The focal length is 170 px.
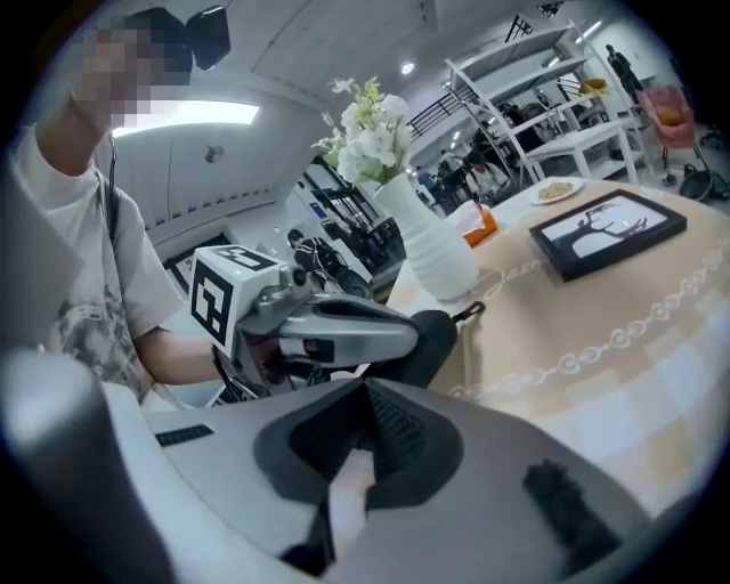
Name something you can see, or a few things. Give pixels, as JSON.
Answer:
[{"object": "case", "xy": [444, 339]}]

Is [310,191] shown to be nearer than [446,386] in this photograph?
No

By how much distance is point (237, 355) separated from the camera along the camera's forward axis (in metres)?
0.106

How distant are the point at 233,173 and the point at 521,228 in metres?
3.077

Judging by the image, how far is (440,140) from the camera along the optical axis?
296.7 cm

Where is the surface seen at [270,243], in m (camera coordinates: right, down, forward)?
(-1.342, -0.702, 2.106)

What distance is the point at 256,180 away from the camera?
2.227 meters

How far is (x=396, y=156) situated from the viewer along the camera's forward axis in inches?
7.49

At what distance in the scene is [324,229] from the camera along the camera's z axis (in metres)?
3.323

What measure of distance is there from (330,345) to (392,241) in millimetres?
4316

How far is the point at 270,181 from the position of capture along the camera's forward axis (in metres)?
2.543

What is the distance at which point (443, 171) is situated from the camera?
3166 millimetres

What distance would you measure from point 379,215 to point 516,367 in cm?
510.7

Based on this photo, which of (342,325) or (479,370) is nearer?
(342,325)

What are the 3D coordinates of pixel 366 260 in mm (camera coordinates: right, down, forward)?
(-52, -737, 3643)

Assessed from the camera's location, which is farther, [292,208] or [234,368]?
[292,208]

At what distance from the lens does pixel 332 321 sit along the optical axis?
12.4 centimetres

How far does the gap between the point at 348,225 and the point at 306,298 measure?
12.833ft
